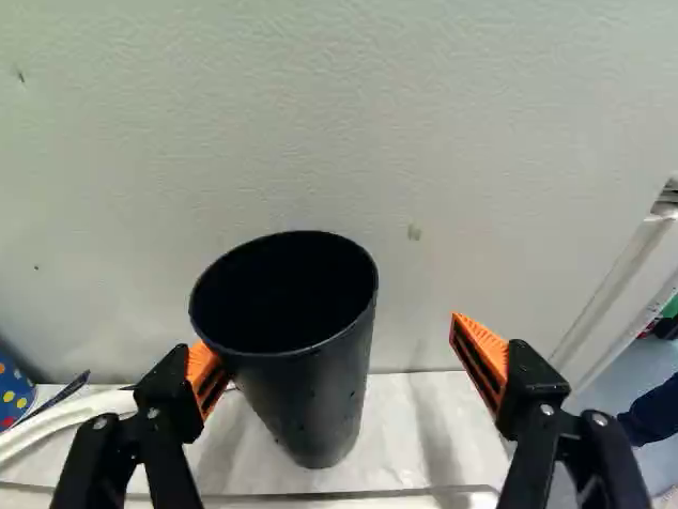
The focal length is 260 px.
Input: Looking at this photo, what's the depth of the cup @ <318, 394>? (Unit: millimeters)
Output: 115mm
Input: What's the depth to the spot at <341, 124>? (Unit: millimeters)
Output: 135mm
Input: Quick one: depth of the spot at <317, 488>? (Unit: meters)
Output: 0.18m
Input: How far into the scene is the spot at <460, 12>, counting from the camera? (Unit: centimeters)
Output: 11cm
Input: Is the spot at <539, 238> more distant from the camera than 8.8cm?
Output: yes
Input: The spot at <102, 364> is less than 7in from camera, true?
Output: no
